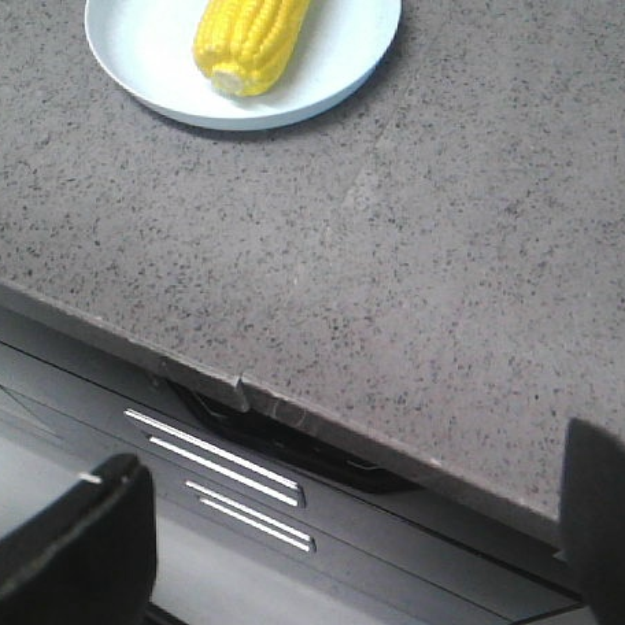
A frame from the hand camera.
Q1. Would a sideways shift to the camera's left take the gripper toward or away from the corn?
A1. toward

Q2. If horizontal pixel positions are counted from the image's right edge, is the corn's value larger or smaller than the gripper's?
A2. larger

Q3. Which way should the plate at pixel (139, 37) slide to get closer to the centre of the photo, right or left?
A3. right

